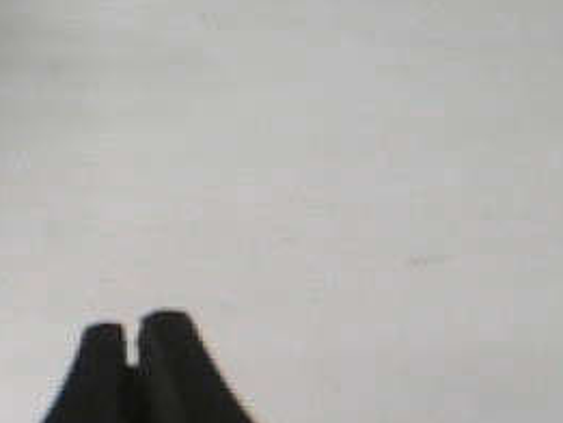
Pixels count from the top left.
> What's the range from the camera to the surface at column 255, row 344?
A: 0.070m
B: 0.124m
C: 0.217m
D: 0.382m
D
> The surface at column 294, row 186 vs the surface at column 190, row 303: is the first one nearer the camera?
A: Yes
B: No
B
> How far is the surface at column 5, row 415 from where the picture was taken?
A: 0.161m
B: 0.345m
B
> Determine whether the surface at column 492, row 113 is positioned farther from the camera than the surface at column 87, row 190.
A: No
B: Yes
B
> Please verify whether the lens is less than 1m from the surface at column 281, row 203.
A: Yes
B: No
A
